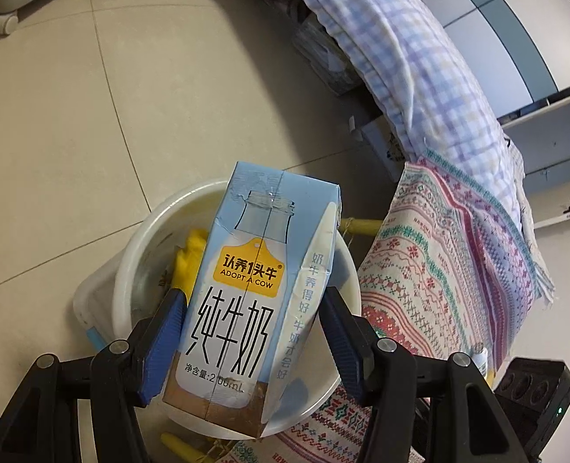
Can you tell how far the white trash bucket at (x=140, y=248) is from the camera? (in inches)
5.2 in

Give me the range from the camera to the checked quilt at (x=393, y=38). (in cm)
39.1 cm

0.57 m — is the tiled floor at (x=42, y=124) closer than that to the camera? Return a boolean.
True

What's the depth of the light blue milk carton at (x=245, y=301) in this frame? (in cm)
10.2 cm

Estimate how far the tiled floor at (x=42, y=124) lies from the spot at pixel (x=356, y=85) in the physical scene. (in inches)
33.2 in

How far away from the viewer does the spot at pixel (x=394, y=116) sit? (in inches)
18.7 in

